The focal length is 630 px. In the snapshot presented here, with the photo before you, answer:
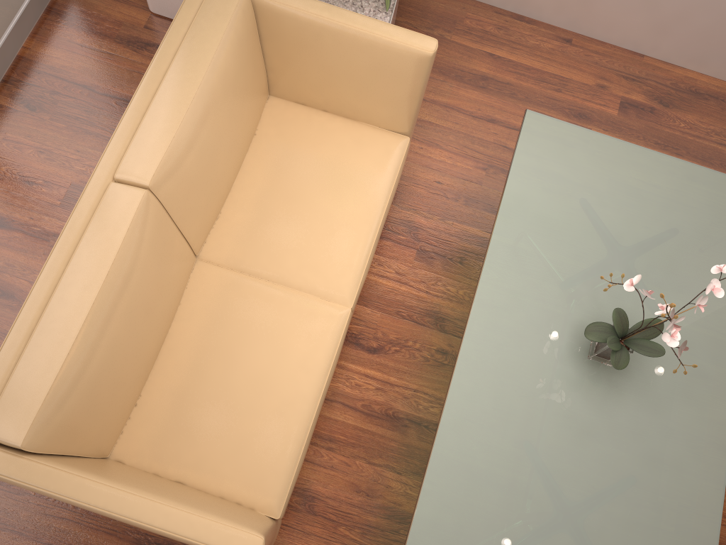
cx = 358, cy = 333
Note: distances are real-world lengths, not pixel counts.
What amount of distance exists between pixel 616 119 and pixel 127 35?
2395 millimetres

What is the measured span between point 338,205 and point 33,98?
160 cm

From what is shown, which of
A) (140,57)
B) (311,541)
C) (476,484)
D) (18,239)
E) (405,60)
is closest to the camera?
(476,484)

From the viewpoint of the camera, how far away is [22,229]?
104 inches

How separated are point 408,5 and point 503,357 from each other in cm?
208

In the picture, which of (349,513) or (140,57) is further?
(140,57)

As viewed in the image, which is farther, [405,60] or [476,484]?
[405,60]

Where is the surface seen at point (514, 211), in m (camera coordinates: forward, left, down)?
(2.23, -0.56, -0.43)

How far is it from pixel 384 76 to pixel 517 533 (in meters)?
1.61

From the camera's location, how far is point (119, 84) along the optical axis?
2.89 m

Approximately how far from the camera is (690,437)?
80.1 inches

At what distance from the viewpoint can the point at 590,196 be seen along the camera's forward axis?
2.27 m

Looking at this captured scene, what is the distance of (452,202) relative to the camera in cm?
286

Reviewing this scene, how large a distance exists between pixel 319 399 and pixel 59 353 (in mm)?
826

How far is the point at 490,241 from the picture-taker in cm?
219

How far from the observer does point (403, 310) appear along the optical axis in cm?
268

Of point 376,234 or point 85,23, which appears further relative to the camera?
point 85,23

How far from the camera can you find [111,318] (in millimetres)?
1775

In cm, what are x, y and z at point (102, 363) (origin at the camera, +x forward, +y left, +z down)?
(178, 73, 9)

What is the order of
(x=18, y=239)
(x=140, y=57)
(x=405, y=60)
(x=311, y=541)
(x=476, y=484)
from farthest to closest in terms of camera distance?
(x=140, y=57) > (x=18, y=239) > (x=311, y=541) > (x=405, y=60) > (x=476, y=484)

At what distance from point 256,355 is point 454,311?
96cm

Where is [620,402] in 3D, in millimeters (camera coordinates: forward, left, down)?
(2049, -856, 227)

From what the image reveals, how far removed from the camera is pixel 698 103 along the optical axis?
3.15m
